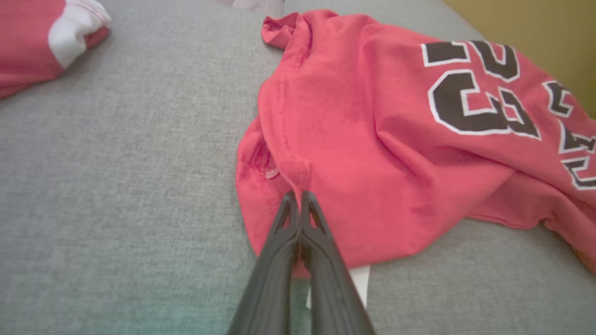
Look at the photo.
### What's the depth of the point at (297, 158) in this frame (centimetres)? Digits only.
11.6

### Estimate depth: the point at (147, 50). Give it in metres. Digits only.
0.164

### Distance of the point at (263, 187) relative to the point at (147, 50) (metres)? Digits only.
0.137

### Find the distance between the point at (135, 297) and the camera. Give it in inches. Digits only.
3.1

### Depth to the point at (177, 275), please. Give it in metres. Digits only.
0.087

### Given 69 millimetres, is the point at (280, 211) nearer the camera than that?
nope

